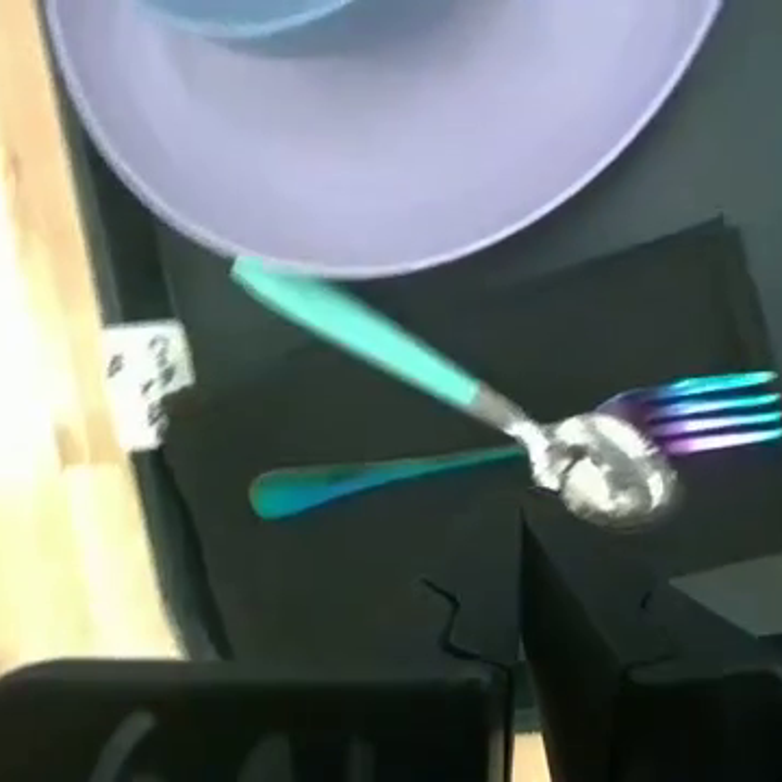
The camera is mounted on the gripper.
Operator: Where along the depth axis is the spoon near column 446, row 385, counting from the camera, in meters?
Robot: The range from the camera to the spoon near column 446, row 385 is 0.263m.
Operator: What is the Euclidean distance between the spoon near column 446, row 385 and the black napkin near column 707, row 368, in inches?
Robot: Measured point to point, the spoon near column 446, row 385 and the black napkin near column 707, row 368 are 3.6in apart.
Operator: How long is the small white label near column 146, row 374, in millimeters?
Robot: A ruler laid along the small white label near column 146, row 374 would read about 52mm.
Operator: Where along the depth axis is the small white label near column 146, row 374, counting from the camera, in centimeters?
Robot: From where the picture was taken, the small white label near column 146, row 374 is about 28.4cm away.
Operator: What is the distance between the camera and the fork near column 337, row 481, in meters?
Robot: Relative to the camera, the fork near column 337, row 481 sits at a depth of 0.279m.
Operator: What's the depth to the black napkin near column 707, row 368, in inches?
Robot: The camera sees the black napkin near column 707, row 368 at a depth of 9.6in.
